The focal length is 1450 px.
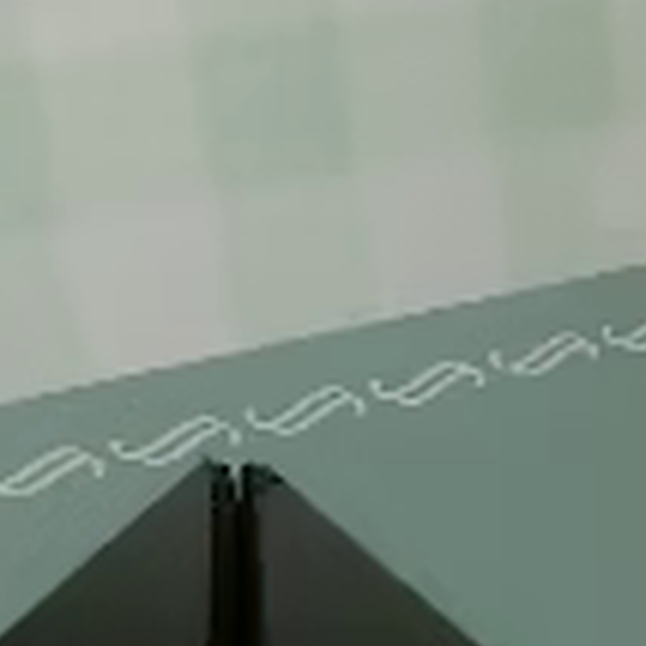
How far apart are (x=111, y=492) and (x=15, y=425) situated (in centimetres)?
2.9

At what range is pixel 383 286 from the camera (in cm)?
37.7

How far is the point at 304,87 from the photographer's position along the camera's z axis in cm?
36.5

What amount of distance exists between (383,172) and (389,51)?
0.102 ft

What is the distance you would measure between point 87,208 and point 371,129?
0.077m

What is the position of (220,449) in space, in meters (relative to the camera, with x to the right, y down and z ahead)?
(-0.026, 0.032, 0.363)

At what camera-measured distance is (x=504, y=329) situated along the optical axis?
39.1 centimetres

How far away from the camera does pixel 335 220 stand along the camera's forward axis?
0.371m

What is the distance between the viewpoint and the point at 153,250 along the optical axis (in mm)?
354

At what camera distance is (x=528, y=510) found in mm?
396

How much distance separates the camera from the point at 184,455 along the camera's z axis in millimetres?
360

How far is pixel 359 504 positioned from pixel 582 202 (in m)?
0.102

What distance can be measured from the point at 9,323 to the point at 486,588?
0.147m

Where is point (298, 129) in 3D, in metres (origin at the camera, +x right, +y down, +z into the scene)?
(-0.006, -0.049, 0.365)

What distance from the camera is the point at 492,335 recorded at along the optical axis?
1.278 feet

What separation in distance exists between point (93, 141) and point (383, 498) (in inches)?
4.68

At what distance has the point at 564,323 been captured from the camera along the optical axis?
0.397 metres

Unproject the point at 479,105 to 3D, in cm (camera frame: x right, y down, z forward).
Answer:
(4.1, -5.7, 38.3)
